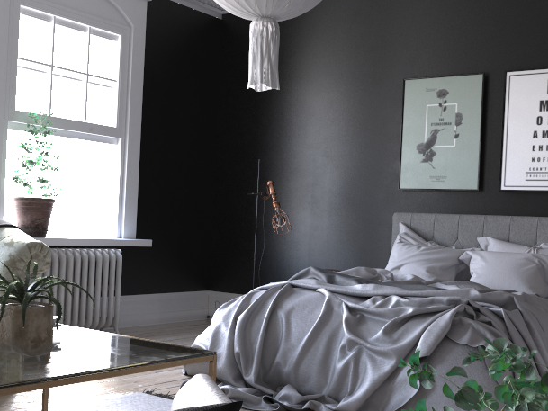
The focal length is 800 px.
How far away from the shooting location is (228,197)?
29.8 feet

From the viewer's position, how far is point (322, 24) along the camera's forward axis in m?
8.49

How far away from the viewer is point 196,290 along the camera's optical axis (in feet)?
29.5

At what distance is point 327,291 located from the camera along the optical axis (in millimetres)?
5282

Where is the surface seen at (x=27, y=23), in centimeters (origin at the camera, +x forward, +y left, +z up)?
(685, 215, 159)

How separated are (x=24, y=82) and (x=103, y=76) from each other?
0.95 meters

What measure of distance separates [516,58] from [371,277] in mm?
2536

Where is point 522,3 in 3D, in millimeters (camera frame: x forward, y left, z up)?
(7337, -2197, 1798)

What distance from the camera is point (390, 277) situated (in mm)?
6410

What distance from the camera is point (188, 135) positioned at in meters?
8.81

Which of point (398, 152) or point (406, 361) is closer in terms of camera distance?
point (406, 361)

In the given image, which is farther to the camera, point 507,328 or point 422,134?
point 422,134

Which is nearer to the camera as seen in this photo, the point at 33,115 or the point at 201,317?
the point at 33,115

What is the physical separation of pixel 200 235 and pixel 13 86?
302cm

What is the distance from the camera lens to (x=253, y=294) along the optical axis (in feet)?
18.6

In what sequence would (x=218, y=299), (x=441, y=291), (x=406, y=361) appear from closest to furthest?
(x=406, y=361) < (x=441, y=291) < (x=218, y=299)

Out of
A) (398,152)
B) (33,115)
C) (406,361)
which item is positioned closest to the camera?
(406,361)

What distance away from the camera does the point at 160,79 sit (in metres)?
8.40

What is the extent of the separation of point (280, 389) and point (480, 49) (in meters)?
4.00

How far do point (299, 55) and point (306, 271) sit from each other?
3.32 m

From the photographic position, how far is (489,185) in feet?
24.3

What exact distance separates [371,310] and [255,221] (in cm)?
395

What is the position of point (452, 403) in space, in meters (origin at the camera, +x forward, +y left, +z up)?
(4.42, -0.97, -1.08)
